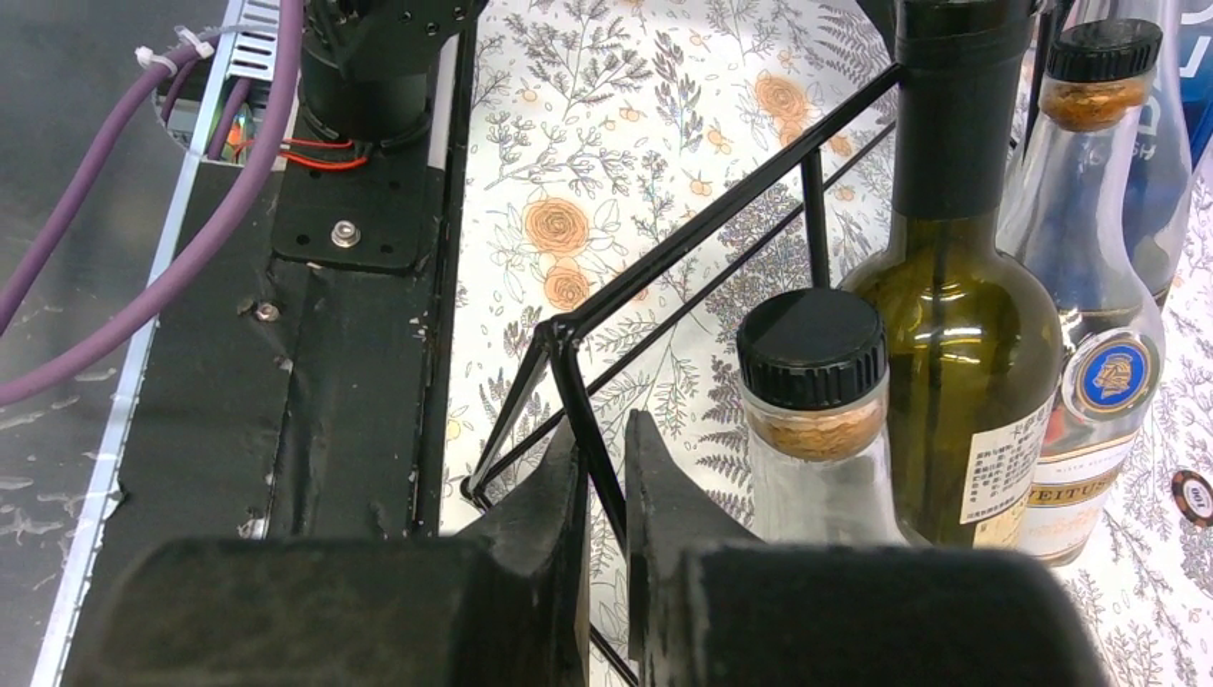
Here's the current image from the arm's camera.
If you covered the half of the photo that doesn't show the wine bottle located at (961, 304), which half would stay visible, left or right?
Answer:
Right.
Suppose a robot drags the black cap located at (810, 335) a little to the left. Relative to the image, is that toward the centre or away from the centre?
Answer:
Toward the centre.
